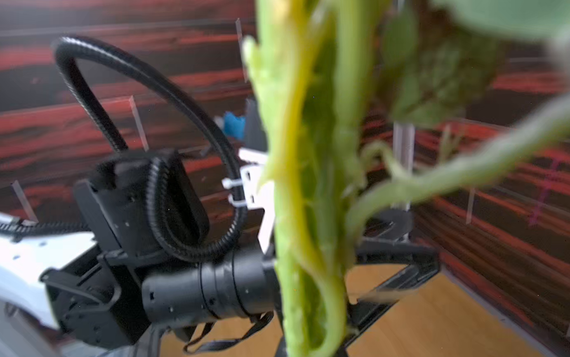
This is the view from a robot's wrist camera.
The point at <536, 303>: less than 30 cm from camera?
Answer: no
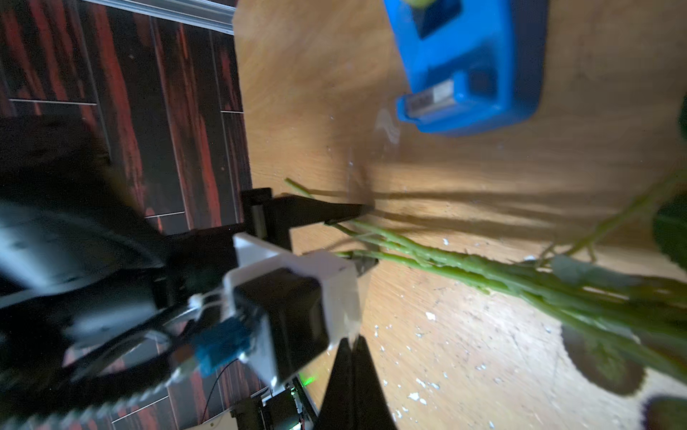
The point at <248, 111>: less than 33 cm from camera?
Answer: no
